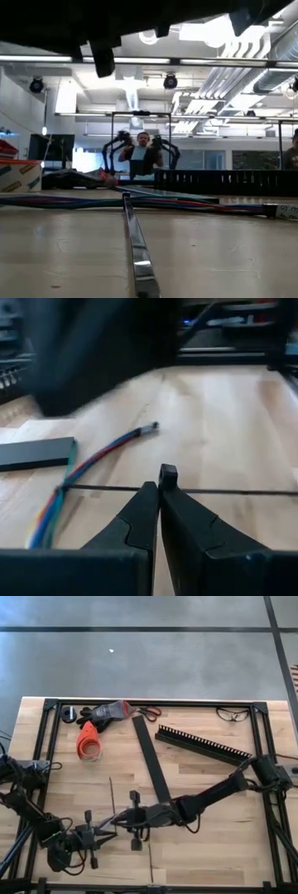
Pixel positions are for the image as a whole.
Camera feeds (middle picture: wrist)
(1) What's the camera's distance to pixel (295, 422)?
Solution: Approximately 14.2 inches.
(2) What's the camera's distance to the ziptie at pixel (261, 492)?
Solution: Approximately 9.6 inches.
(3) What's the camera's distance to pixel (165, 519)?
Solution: Approximately 3.6 inches.
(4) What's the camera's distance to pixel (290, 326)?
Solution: Approximately 21.6 inches.
